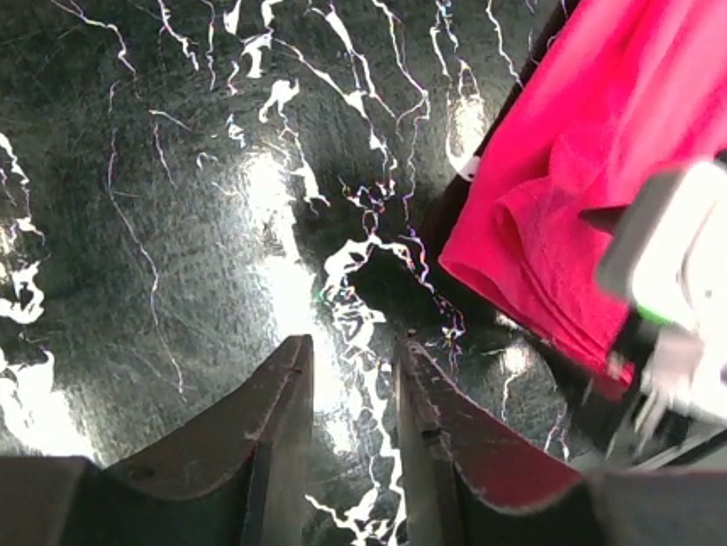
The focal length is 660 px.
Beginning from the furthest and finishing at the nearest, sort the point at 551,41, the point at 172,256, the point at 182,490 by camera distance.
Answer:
the point at 551,41, the point at 172,256, the point at 182,490

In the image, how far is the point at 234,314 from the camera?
0.28 m

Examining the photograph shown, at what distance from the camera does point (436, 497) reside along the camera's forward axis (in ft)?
0.27

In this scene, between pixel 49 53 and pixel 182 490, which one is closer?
pixel 182 490

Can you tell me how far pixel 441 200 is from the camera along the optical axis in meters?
0.32

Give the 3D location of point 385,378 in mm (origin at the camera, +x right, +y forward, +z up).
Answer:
(11, 318, -51)

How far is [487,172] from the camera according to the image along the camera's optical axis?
315 mm

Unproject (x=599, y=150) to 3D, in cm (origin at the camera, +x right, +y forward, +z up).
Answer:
(11.5, 32.1, 6.0)

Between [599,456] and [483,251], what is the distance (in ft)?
0.53

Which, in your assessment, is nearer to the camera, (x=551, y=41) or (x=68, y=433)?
(x=68, y=433)

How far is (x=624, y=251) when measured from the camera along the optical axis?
181mm

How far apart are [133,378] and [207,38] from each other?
0.462ft

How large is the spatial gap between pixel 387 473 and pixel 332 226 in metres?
0.13

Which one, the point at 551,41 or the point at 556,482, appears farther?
the point at 551,41

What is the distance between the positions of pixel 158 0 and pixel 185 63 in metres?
0.03

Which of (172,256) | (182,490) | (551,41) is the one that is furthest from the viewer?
(551,41)

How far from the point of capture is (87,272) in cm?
25.6

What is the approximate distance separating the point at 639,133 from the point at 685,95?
39 mm

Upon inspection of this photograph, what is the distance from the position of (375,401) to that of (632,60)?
21.5cm

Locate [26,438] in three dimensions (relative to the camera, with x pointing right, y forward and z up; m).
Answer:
(-0.131, 0.254, -0.064)

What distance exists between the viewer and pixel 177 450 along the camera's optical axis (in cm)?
8.6

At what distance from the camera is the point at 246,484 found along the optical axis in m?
0.07

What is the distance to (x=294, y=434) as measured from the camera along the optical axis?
111 mm
